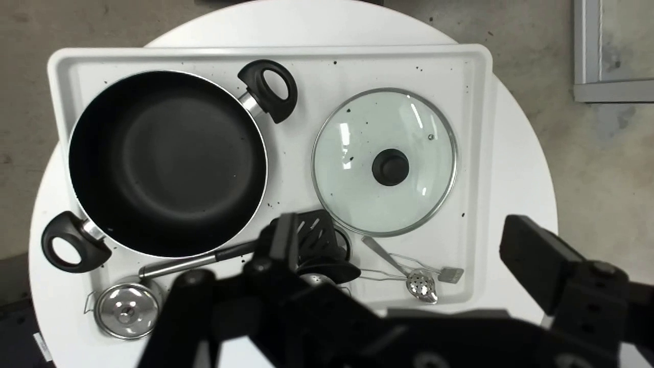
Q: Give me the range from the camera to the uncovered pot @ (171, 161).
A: 58.9 centimetres
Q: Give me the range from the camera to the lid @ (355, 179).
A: 63.9 centimetres
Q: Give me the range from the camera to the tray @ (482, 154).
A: 64.8 centimetres
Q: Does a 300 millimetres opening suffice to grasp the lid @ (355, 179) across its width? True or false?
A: true
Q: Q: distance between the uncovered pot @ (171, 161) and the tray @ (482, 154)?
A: 51.6 centimetres
